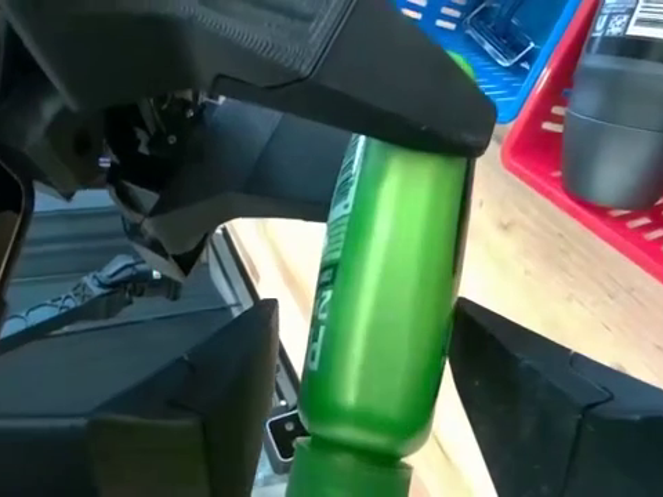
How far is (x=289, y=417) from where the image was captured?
0.437 m

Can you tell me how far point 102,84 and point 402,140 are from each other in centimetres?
4.9

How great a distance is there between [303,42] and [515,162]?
5.50 inches

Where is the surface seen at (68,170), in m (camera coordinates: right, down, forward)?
(-0.065, -0.019, 0.109)

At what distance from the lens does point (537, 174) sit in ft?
0.583

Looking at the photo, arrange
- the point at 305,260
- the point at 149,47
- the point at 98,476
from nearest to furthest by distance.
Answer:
the point at 98,476 → the point at 149,47 → the point at 305,260

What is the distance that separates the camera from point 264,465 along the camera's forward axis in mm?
425

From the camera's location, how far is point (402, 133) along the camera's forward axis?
2.89 inches

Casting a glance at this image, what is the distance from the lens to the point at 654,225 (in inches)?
6.39

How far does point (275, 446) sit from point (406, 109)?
40.4 cm

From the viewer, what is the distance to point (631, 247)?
15.1 centimetres

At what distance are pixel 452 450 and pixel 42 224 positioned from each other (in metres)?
3.140

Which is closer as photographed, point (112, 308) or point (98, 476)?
point (98, 476)

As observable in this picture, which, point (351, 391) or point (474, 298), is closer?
point (351, 391)

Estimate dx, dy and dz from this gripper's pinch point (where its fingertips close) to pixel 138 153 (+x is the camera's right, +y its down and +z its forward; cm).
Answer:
(-6.0, -4.3, 0.6)

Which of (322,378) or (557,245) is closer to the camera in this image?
(322,378)

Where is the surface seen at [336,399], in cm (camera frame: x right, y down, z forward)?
(0.1, 2.6, 7.8)

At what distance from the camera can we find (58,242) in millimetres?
2707

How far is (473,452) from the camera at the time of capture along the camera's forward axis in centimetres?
28.7

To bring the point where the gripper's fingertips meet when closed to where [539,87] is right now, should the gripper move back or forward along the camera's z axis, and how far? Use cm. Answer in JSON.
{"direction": "forward", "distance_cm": 6.1}

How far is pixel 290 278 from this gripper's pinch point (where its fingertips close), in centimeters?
36.9

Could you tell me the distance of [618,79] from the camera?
0.456 ft

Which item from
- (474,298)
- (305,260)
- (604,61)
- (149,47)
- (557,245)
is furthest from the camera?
(305,260)

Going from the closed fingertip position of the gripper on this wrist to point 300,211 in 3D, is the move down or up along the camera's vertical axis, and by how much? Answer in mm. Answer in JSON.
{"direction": "up", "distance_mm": 27}

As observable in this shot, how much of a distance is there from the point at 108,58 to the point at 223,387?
0.052m

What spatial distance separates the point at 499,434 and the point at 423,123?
0.057 meters

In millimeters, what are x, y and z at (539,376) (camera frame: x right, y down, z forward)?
(32, 20, 69)
